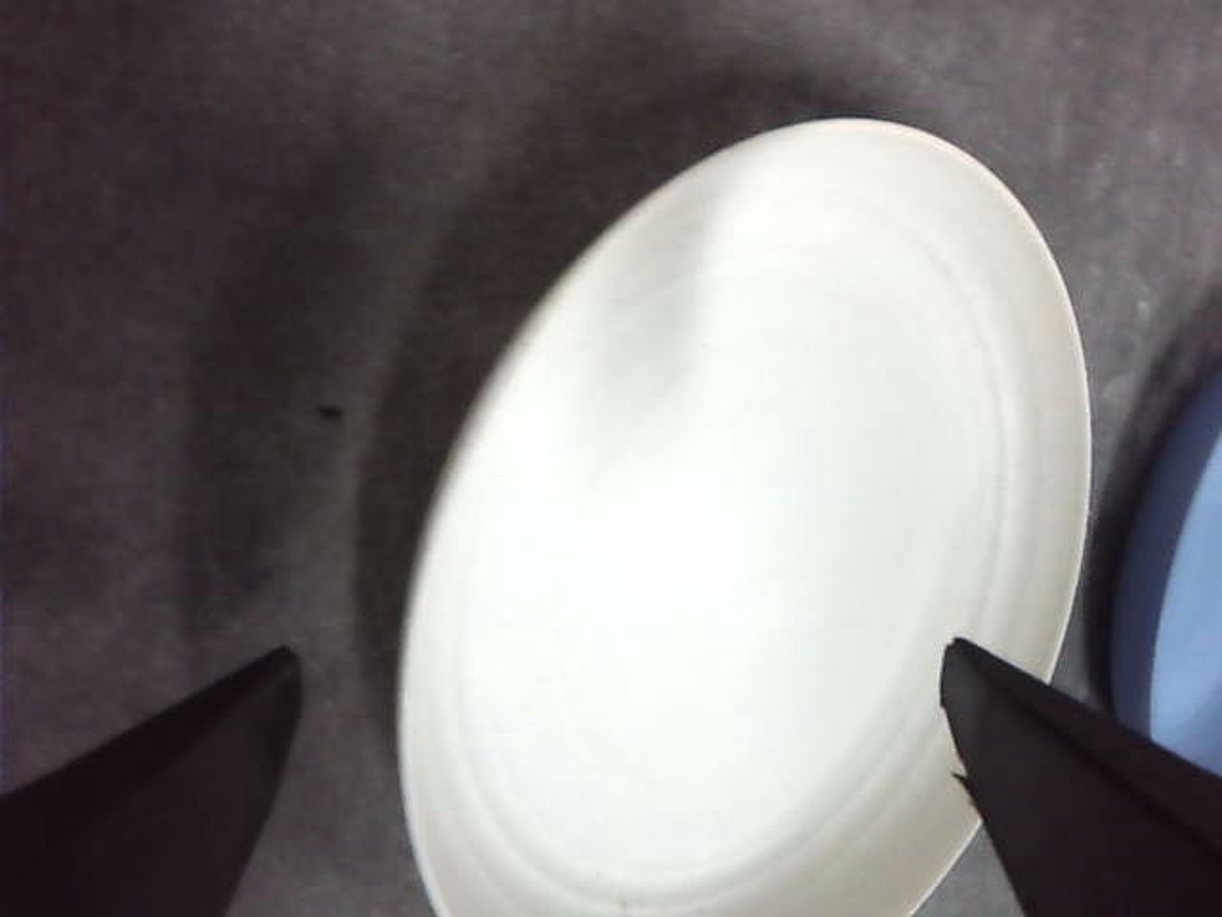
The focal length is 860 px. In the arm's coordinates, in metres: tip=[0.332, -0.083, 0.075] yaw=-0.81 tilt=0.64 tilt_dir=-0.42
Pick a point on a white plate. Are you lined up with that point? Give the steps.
White plate: pixel (764, 518)
Where the gripper would land if lowered vertically: (486, 590)
Gap right in the image ≈ 0.076 m
Gap up in the image ≈ 0.004 m
Image right, in the arm's axes = (cos(yaw), sin(yaw)) = (cos(-0.81), sin(-0.81)) = (0.689, -0.724)
Image up, in the arm's axes = (-sin(yaw), cos(yaw)) = (0.724, 0.689)
Move = gap right * image right + gap up * image up = 0.076 * (0.689, -0.724) + 0.004 * (0.724, 0.689) = (0.055, -0.052) m
Target = tip + move = (0.332, -0.083) + (0.055, -0.052) = (0.387, -0.135) m
Distance to move = sqrt(0.055^2 + (-0.052)^2) = 0.076 m
Lined up (within 0.02 m)? 0.076 >= 0.02, so no
